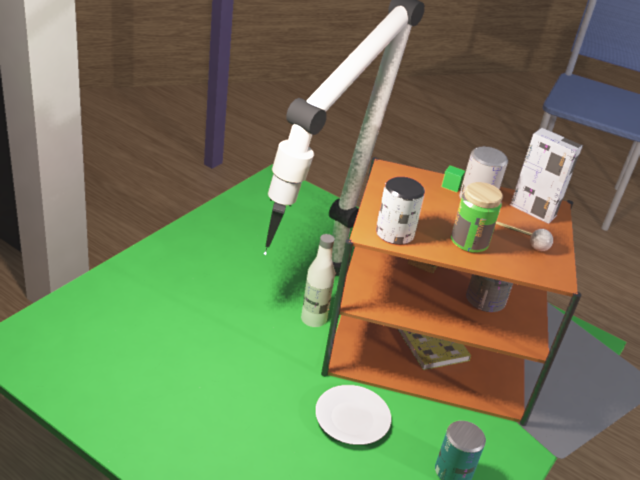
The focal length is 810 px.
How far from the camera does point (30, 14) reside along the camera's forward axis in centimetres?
201.3

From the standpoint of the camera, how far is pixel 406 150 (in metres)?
3.778

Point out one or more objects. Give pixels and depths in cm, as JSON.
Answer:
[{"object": "can", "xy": [400, 210], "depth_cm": 146.7}, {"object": "bottle", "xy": [319, 285], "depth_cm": 176.1}]

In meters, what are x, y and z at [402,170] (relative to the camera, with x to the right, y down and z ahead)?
(0.178, -0.150, 1.738)

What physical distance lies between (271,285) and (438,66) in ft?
9.394

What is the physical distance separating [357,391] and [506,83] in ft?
10.665

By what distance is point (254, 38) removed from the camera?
13.103 ft

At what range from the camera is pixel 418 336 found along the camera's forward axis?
5.948ft

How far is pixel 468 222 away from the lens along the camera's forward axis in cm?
148.9

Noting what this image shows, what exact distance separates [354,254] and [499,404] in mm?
442

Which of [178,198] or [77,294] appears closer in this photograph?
[77,294]

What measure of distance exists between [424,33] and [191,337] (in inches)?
117.83

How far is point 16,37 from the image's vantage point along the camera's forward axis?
6.769ft

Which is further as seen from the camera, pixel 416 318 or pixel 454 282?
pixel 454 282

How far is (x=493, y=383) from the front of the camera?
174.9 centimetres

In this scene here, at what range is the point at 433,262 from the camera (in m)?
1.494

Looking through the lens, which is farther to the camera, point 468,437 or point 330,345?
point 330,345

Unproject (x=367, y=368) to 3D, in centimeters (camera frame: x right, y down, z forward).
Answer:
(10.2, 27.7, 173.6)
